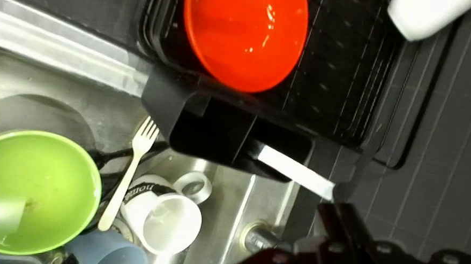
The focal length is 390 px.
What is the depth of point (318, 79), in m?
0.52
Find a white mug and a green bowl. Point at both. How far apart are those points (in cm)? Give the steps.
White mug: at (160, 215), depth ≈ 55.9 cm
Green bowl: at (26, 193), depth ≈ 47.8 cm
Gap across the image ≈ 14.4 cm
Depth gap = 55.9 − 47.8 = 8.1 cm
Distance = √(gap across the image² + depth gap²) = √(14.4² + 8.1²) = 16.5 cm
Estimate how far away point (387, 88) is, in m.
0.61
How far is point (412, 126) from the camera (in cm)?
57.1
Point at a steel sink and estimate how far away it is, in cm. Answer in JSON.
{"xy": [53, 49], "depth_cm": 36.4}
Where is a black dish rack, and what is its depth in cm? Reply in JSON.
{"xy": [337, 85], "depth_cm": 54.6}
